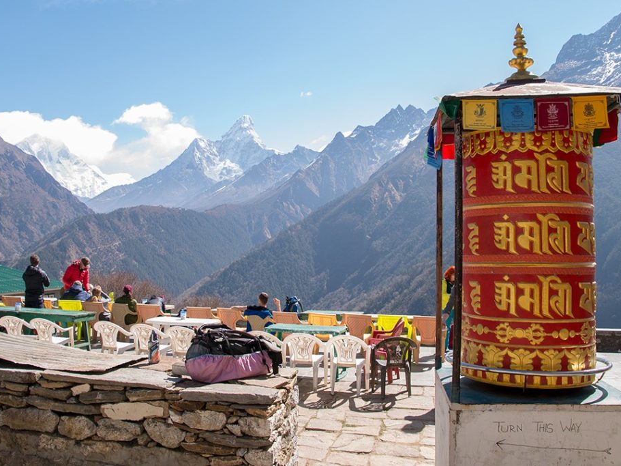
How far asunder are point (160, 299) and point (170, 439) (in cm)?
939

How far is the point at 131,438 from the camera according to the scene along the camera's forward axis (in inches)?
173

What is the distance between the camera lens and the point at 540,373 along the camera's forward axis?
3.92 meters

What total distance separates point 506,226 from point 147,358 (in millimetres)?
3236

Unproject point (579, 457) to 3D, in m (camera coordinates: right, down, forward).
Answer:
(1.73, 1.44, 3.80)

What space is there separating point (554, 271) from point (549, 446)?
115cm

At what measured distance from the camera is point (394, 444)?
17.6ft

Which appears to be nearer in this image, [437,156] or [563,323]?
[563,323]

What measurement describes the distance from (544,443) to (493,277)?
1129mm

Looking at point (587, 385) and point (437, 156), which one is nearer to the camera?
point (587, 385)

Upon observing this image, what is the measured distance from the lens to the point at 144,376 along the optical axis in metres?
4.54

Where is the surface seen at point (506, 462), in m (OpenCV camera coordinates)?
(1.29, 1.50, 3.87)

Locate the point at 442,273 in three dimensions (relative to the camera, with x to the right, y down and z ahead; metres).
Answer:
(1.19, 0.36, 5.33)

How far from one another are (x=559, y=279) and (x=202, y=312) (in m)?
8.43

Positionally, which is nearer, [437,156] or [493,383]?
[493,383]

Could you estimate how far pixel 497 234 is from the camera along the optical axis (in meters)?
4.19

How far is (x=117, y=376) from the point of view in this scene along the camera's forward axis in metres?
4.48

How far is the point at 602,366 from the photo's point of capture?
4.24 metres

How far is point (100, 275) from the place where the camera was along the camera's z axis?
5512 cm

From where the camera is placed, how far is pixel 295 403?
4808 mm

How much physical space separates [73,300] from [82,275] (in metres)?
1.01
